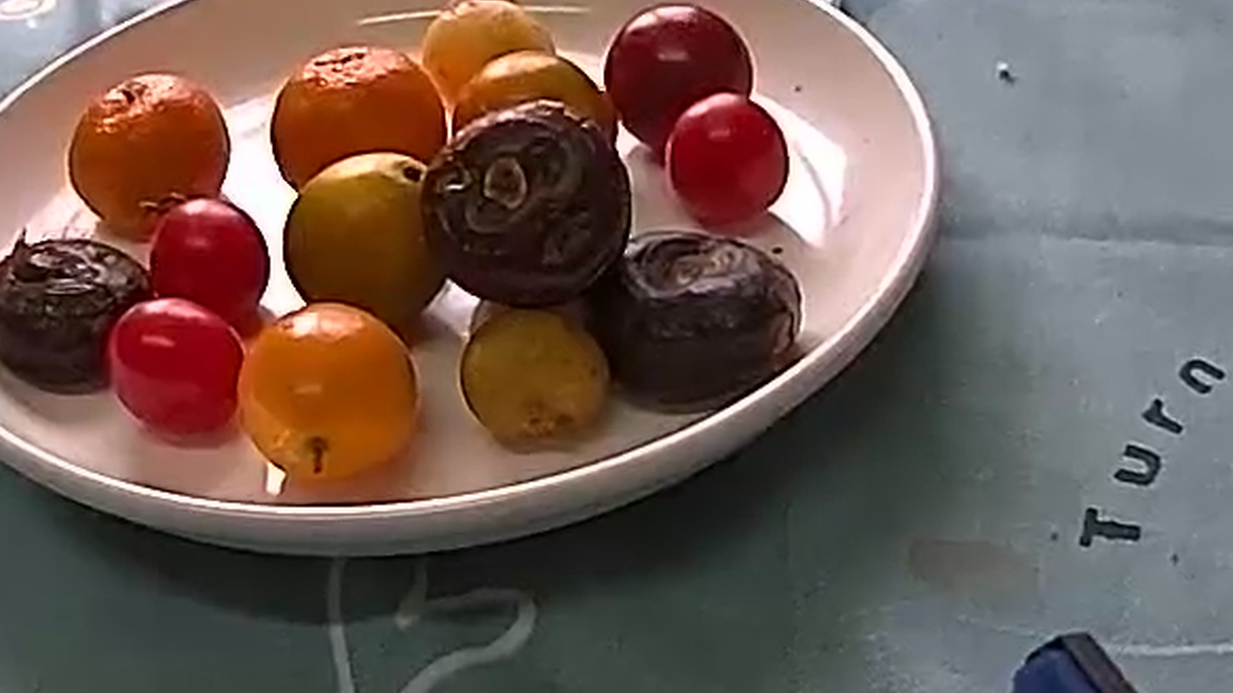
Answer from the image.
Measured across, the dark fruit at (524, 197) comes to 42 millimetres.
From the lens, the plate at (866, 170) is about 311 millimetres away.
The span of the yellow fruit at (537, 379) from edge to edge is 30 millimetres.
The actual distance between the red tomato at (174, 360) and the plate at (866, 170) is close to 171 millimetres.
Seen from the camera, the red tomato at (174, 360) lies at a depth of 269 millimetres.
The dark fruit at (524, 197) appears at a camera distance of 260 millimetres.
